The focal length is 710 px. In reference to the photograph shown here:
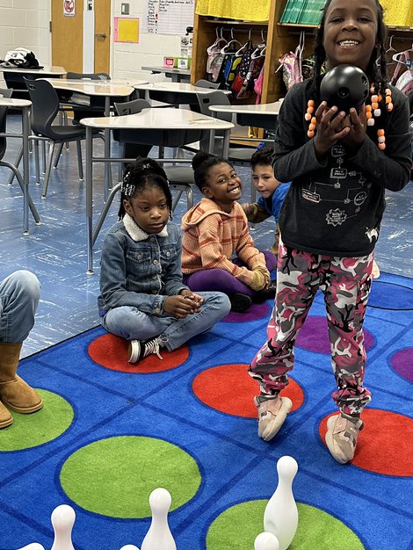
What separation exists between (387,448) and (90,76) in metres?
4.88

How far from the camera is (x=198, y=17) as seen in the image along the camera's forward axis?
661cm

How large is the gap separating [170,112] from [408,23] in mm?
2905

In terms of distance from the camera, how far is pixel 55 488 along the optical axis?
64.2 inches

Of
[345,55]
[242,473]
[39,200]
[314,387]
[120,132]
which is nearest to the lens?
[345,55]

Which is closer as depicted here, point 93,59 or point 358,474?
point 358,474

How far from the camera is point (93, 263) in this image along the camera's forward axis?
3281mm

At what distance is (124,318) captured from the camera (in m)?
2.33

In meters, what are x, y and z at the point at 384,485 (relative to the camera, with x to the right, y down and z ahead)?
(0.44, 0.52, 1.75)

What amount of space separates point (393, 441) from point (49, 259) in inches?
76.4

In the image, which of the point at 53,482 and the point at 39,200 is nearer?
the point at 53,482

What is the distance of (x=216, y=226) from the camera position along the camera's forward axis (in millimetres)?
2874

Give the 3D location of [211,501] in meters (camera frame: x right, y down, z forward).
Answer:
(0.01, 0.52, 1.64)

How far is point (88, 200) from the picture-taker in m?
3.21

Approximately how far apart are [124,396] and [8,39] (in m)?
7.13

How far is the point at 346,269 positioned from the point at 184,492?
65cm

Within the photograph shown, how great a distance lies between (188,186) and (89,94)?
1.05 metres

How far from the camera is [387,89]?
157 centimetres

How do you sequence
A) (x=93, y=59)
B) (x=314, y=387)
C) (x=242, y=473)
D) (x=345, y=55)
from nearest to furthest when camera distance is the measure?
(x=345, y=55), (x=242, y=473), (x=314, y=387), (x=93, y=59)

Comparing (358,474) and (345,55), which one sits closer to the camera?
(345,55)

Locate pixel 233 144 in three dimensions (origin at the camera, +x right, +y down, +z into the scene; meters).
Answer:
(0.20, -1.01, 5.48)

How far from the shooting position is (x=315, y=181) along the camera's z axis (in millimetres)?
1644

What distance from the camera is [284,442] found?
6.27ft
